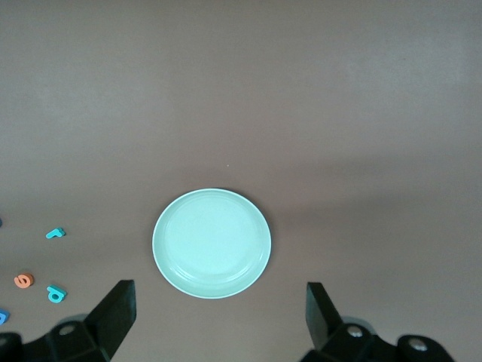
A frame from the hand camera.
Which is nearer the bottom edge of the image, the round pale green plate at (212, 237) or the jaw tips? the jaw tips
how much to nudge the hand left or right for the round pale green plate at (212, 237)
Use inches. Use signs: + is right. -1.6
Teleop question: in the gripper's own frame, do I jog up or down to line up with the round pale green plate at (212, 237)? down
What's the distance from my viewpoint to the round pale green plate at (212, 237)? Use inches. 19.9
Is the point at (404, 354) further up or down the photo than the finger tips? down
